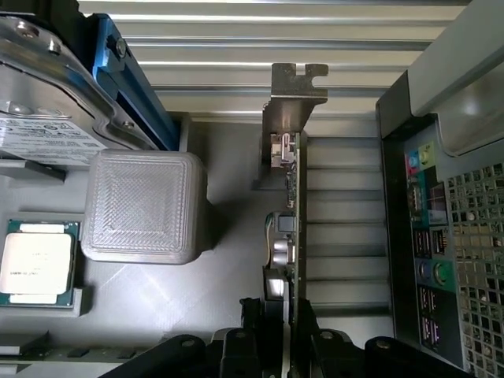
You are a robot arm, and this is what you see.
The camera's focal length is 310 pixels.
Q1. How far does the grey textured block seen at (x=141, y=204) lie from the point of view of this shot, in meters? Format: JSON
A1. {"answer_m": 0.075}

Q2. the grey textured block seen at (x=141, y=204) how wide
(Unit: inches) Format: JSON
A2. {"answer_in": 1.2}

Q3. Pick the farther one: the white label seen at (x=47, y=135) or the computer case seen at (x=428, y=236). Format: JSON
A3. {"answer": "computer case"}

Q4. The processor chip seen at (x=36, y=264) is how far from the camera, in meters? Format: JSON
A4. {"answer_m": 0.194}

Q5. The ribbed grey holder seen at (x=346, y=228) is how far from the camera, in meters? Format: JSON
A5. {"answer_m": 0.221}

